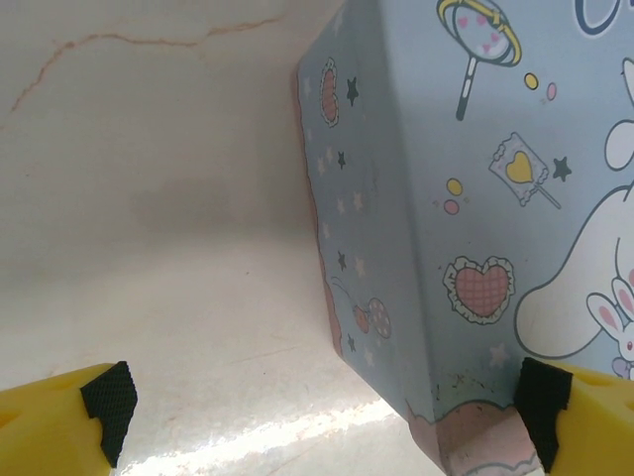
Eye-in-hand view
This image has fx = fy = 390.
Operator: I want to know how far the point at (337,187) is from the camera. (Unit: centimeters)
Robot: 12
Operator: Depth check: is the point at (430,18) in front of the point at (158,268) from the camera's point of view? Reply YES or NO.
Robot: YES
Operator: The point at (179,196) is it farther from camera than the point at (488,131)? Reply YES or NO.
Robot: YES
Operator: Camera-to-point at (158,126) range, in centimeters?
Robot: 13
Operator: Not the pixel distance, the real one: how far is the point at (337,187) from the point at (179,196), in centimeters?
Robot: 6
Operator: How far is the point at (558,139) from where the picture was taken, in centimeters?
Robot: 9
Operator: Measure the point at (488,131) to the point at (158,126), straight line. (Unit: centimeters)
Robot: 10
